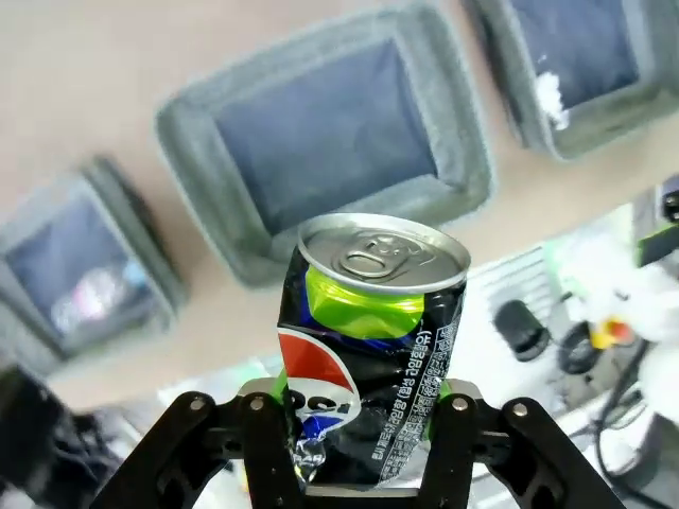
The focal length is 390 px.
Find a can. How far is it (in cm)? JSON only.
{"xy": [376, 283], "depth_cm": 9.6}
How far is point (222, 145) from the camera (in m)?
0.38
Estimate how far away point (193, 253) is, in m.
0.44
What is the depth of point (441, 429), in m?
0.10
